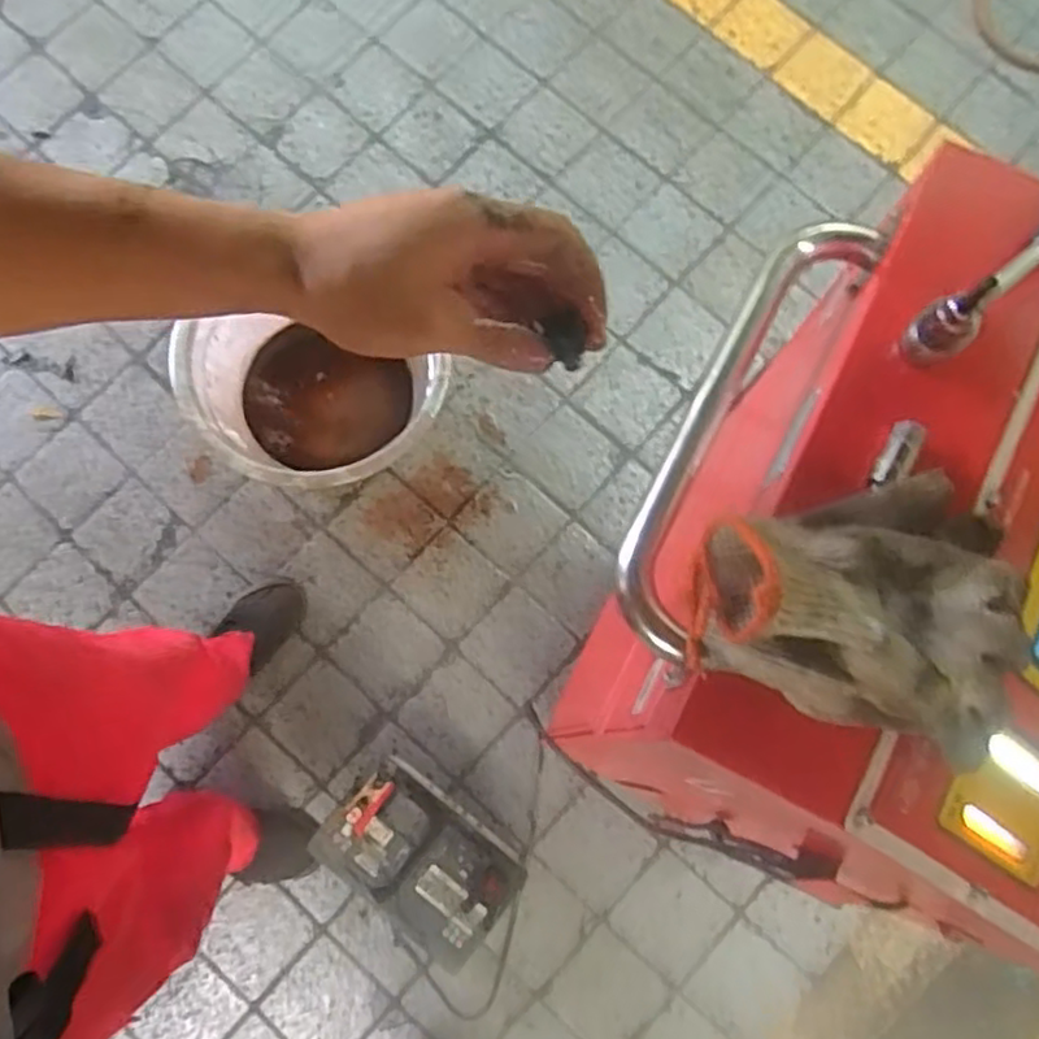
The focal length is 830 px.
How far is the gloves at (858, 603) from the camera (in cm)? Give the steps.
Endpoints: (688, 635), (1027, 635)
Physical size ≈ 17.0 cm
Size in pixels = 1027 − 688 = 339 px
Depth = focal length × physical size ÷ size in pixels = 830 × 17.0 ÷ 339 = 41.6 cm
